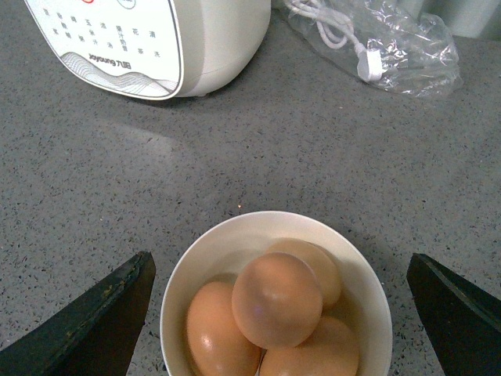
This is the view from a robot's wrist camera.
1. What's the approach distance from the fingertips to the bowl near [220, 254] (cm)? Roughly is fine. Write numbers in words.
seven centimetres
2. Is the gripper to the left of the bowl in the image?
no
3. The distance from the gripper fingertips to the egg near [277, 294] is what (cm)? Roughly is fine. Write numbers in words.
three centimetres
